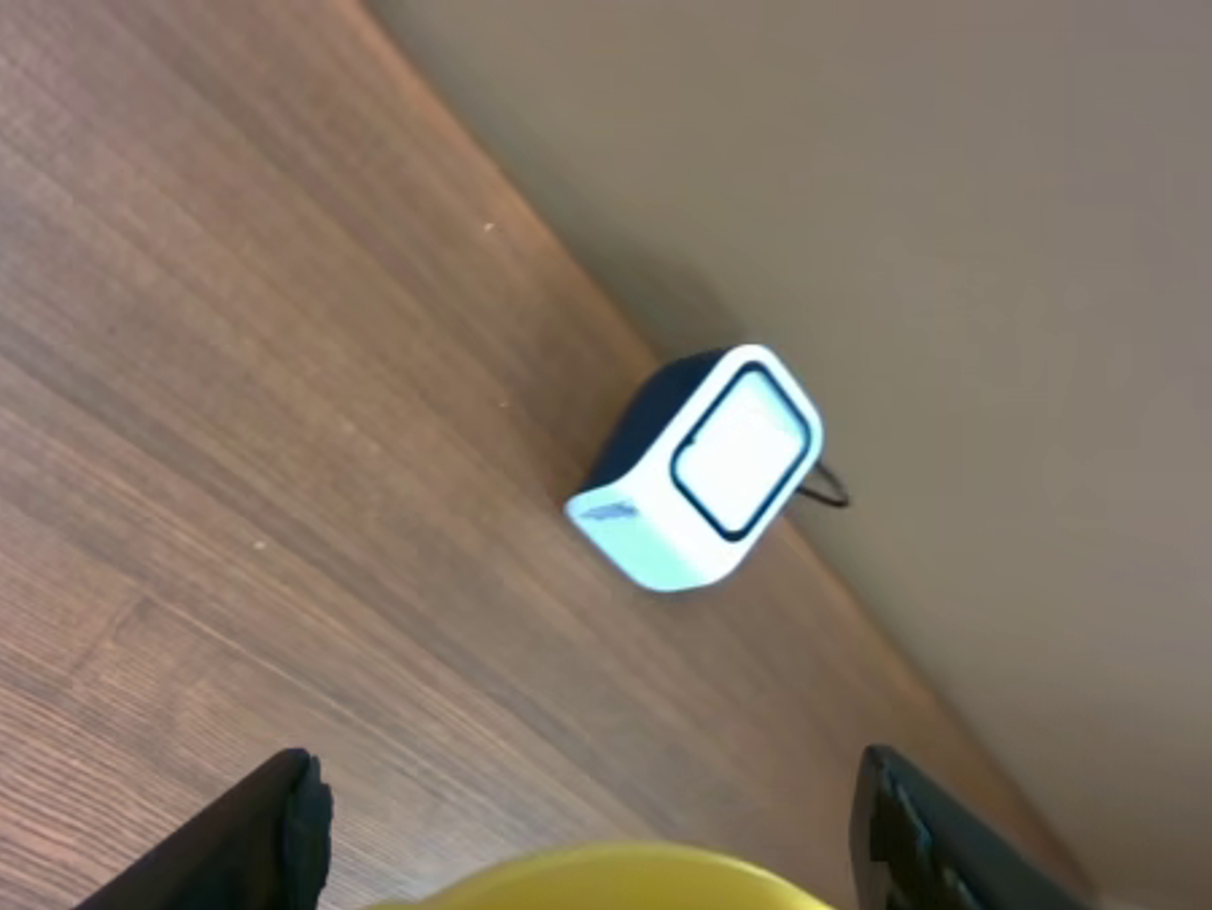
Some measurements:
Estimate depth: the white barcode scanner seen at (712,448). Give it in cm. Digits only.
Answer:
45.9
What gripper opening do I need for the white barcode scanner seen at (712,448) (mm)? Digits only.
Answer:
100
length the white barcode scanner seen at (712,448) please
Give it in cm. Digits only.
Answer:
14.2
